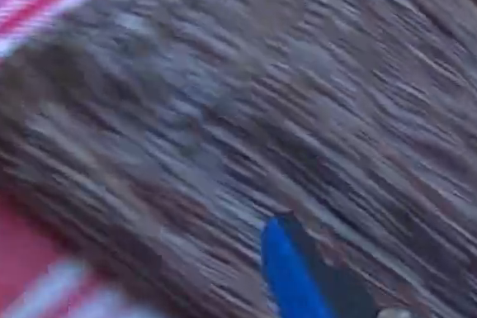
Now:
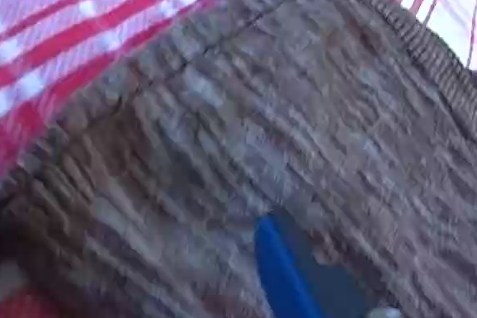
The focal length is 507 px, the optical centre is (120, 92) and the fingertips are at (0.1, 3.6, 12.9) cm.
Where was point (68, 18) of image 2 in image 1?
out of view
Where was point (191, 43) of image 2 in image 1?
out of view
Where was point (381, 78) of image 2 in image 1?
out of view
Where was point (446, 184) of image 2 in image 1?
[422, 80]
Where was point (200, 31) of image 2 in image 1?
out of view
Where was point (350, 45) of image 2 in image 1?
out of view
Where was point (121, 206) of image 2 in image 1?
[56, 120]
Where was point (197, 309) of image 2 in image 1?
[130, 195]
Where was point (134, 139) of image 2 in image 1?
[71, 70]
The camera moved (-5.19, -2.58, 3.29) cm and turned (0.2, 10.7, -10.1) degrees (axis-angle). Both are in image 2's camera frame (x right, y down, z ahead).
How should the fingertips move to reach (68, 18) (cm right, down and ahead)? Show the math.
In image 1: out of view, so can't triangulate
Estimated depth ≈ 16.9 cm
Right of the camera = (x - centre x) * depth / focal length = (68 - 120) * 16.9 / 507 = -1.7 cm
Down from the camera = (y - centre y) * depth / focal length = (18 - 92) * 16.9 / 507 = -2.5 cm
From the fingertips = (right, down, depth) - fingertips = (-1.7, -2.5, 16.9) - (0.1, 3.6, 12.9) = (-1.8, -6.1, 4.0) cm
Between the fingers? no
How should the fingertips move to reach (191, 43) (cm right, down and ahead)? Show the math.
In image 1: out of view, so can't triangulate
Estimated depth ≈ 17.0 cm
Right of the camera = (x - centre x) * depth / focal length = (191 - 120) * 17.0 / 507 = 2.4 cm
Down from the camera = (y - centre y) * depth / focal length = (43 - 92) * 17.0 / 507 = -1.6 cm
From the fingertips = (right, down, depth) - fingertips = (2.4, -1.6, 17.0) - (0.1, 3.6, 12.9) = (2.3, -5.2, 4.1) cm
Between the fingers? no
